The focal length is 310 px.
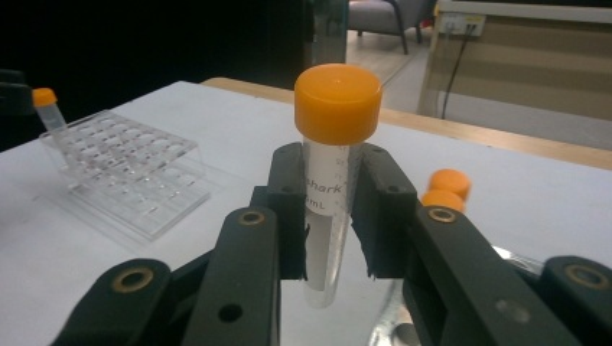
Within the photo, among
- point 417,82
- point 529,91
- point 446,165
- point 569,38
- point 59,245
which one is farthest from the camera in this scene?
point 417,82

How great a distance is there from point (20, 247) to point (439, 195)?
37.5 cm

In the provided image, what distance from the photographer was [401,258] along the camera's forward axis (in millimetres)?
80

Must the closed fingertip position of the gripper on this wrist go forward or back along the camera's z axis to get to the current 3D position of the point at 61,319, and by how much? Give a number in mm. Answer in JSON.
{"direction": "forward", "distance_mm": 128}

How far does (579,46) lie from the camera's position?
1188 millimetres

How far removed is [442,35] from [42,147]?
1510 millimetres

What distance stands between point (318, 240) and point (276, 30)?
1541 mm

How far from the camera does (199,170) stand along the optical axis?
397 millimetres

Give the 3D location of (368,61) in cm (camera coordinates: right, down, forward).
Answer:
(63.4, -112.5, 315.4)

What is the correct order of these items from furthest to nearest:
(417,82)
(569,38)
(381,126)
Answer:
(417,82)
(569,38)
(381,126)

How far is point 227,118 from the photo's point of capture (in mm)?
523

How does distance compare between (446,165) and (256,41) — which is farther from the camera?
(256,41)

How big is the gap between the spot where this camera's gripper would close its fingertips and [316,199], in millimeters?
31

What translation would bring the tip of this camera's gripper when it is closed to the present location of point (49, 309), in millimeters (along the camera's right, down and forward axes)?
(-212, 102, 135)

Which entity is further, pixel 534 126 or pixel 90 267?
pixel 534 126

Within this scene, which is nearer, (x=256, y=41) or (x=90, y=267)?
(x=90, y=267)

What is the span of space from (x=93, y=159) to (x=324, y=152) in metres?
0.31

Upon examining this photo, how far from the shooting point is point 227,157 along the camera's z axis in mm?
425

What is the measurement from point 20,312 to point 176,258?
118 millimetres

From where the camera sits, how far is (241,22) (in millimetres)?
1347

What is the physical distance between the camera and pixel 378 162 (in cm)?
8.5

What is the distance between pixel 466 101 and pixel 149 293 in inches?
97.18

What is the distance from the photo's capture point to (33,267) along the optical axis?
0.28m

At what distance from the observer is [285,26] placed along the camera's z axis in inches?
57.98

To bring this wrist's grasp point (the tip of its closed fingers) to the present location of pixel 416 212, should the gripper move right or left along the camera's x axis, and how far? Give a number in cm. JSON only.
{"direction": "right", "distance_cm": 1.7}

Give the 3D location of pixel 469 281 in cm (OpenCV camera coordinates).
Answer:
(2.8, 1.8, 5.2)

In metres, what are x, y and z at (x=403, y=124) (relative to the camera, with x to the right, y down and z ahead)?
(0.166, -0.082, 0.534)
